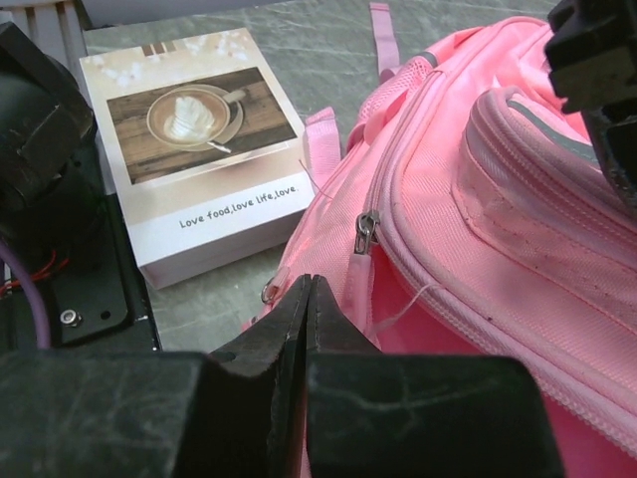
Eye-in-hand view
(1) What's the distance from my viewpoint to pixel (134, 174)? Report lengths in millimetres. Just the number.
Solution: 292
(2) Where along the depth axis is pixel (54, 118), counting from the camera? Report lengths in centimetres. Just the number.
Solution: 20.5
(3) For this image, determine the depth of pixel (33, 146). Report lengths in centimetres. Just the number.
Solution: 19.7
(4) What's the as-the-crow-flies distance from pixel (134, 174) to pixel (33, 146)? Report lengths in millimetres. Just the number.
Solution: 95
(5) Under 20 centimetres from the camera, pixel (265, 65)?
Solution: no
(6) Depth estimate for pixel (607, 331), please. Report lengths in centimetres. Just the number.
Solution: 16.5
